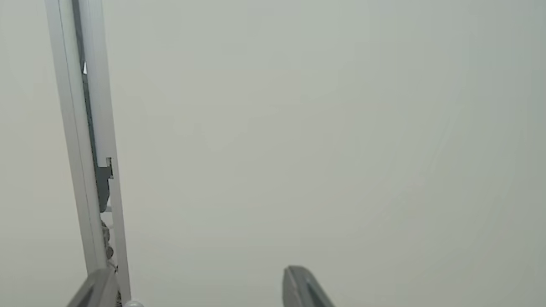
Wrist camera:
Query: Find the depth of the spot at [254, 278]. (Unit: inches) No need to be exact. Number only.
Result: 28
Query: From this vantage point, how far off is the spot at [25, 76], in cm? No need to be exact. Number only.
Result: 57
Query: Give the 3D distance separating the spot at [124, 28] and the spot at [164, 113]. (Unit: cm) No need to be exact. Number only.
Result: 14
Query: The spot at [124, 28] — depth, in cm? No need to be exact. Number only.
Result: 61
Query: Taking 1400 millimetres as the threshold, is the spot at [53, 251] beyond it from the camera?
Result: no
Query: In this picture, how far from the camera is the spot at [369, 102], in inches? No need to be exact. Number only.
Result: 29
